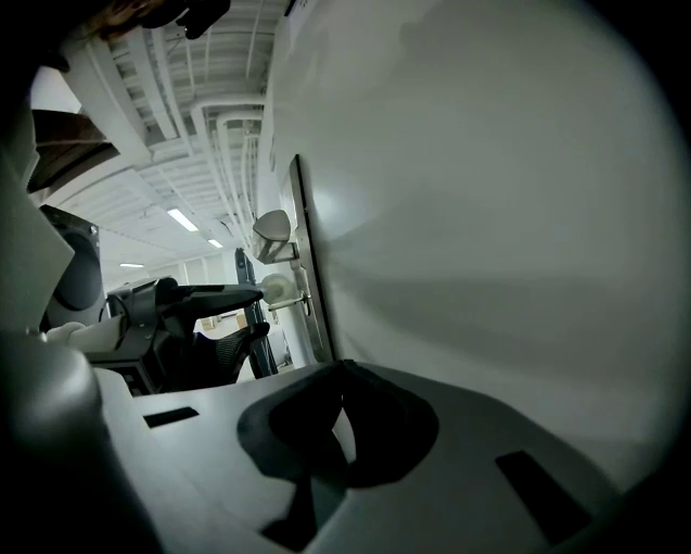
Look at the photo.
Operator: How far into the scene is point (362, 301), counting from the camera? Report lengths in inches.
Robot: 5.4 inches.
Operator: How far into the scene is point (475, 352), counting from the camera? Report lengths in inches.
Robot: 2.5 inches.
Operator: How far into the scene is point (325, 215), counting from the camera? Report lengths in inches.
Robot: 6.3 inches.
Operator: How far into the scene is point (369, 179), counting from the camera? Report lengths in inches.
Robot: 3.9 inches.
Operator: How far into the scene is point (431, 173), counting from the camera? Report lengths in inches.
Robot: 2.6 inches.
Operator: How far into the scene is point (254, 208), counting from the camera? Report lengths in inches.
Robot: 102.9 inches.
